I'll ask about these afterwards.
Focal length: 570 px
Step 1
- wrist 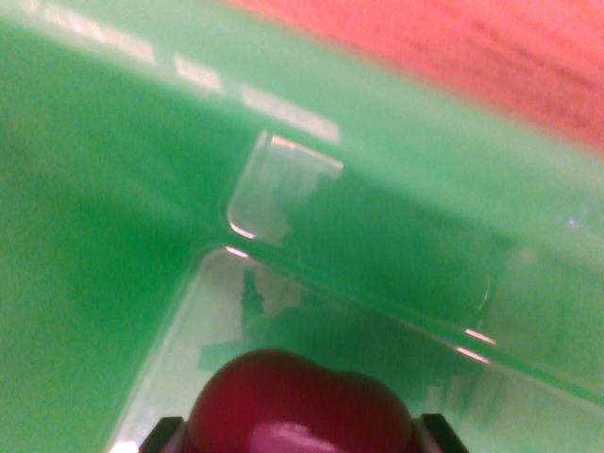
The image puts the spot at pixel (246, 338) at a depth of one hundred ninety-one millimetres.
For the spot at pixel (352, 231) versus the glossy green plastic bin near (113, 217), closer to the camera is the glossy green plastic bin near (113, 217).
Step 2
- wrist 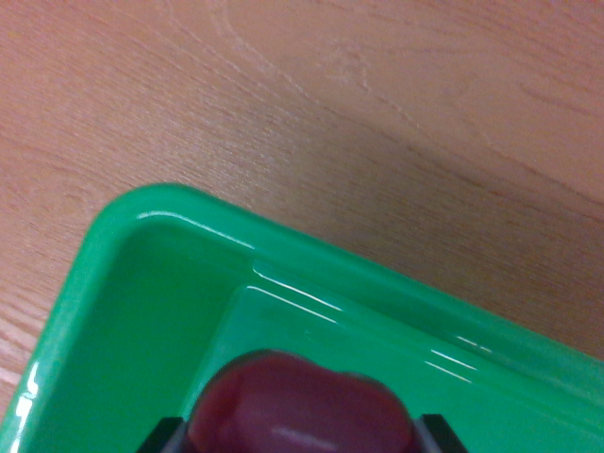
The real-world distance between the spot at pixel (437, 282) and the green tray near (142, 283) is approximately one hundred sixty millimetres.
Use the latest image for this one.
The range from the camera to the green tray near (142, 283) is two hundred three millimetres.
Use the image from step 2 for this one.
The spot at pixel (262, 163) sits three hundred eight millimetres from the camera.
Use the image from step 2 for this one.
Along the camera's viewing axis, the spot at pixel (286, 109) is three hundred seven millimetres out.
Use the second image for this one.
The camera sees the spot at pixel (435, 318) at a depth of one hundred seventy-two millimetres.
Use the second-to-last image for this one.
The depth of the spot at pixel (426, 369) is one hundred eighty-seven millimetres.
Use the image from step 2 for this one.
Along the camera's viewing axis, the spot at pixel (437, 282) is three hundred one millimetres out.
